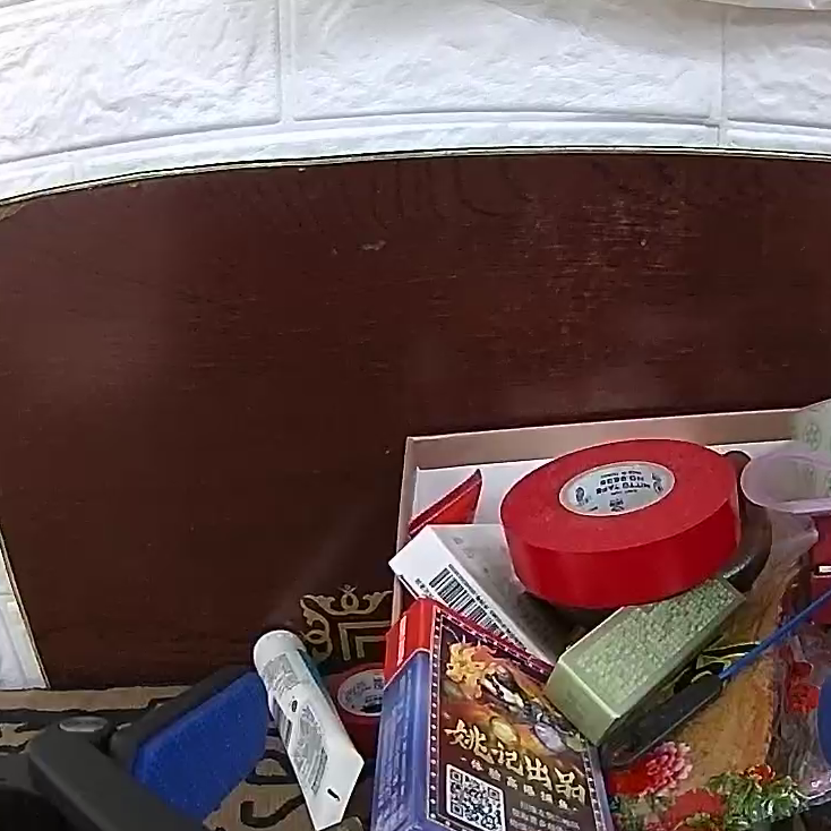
Suppose a fan blew on the green box at <651, 657> from the side that faces the centre of the picture. Which way would it get pushed, left or right?
a) right b) left
a) right
If the picture were reflected across its vertical centre line, is the red tape roll then to the left or right of the white tube?
a) right b) left
b) left
Which side of the image is free of the red tape roll, right or left?
a) right b) left
b) left
